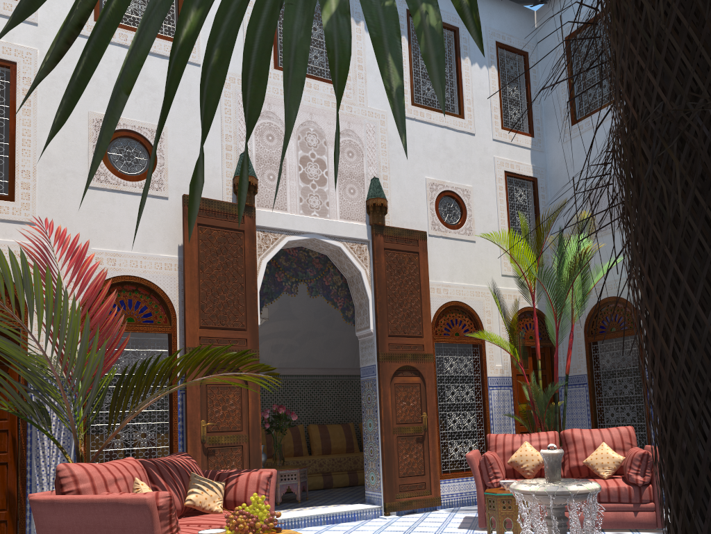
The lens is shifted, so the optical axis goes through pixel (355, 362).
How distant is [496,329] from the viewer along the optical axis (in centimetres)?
599

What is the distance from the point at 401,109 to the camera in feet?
5.09

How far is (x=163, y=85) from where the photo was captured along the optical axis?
4.60 m

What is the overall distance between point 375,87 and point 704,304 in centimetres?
569

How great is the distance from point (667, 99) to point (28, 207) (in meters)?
4.40

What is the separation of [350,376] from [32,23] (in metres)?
4.87

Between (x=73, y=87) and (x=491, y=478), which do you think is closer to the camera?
(x=73, y=87)

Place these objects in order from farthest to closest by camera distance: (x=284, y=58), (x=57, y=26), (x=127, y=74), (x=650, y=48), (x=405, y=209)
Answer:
(x=405, y=209), (x=57, y=26), (x=284, y=58), (x=127, y=74), (x=650, y=48)

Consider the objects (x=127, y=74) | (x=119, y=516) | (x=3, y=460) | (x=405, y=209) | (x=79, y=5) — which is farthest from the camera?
(x=405, y=209)

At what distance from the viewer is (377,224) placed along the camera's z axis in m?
5.34

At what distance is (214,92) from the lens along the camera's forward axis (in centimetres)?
140

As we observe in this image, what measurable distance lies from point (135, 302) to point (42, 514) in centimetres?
204

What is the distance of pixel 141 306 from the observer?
436 cm

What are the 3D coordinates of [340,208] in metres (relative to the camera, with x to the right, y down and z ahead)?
(-0.13, -1.33, 5.25)

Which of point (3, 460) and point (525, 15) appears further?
point (525, 15)

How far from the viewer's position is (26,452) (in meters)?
3.90

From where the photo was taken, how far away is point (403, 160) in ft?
18.5

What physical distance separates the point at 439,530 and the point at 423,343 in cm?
173

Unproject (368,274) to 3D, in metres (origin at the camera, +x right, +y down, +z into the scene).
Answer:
(0.11, -0.78, 5.31)

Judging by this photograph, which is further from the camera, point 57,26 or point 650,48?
point 57,26

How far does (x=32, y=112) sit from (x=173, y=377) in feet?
7.14

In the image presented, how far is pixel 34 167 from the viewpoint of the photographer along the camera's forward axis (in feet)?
13.4

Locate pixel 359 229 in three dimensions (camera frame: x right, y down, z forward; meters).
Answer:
(0.03, -1.16, 5.30)
